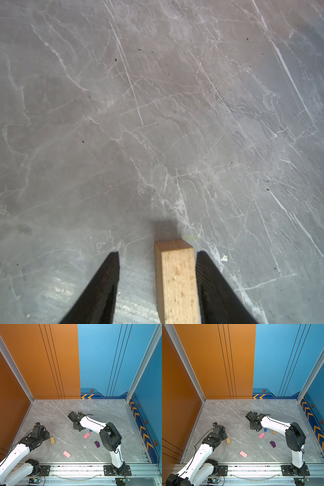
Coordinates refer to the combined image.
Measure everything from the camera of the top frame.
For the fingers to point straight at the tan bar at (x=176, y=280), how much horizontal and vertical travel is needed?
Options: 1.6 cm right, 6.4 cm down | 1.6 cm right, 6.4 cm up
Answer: 1.6 cm right, 6.4 cm down
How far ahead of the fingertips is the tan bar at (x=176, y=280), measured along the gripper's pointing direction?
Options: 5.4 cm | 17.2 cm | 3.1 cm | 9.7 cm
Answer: 3.1 cm
